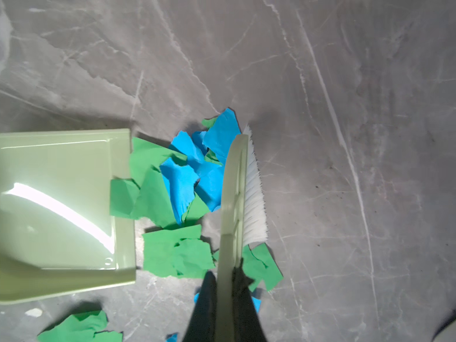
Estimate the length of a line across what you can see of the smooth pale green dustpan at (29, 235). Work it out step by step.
Actual size ≈ 12.6 cm
Opposite edges: (25, 133), (32, 299)
Size in the image = √((32 − 25)² + (299 − 133)²) = 166 px
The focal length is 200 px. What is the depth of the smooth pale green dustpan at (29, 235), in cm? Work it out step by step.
Depth = focal length × actual size ÷ size in the image = 200 × 12.6 ÷ 166 = 15.2 cm
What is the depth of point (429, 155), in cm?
20.9
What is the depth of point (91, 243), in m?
0.177
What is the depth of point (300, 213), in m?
0.200
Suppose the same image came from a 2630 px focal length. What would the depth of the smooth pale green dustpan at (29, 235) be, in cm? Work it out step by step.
Depth = focal length × actual size ÷ size in the image = 2630 × 12.6 ÷ 166 = 199.6 cm
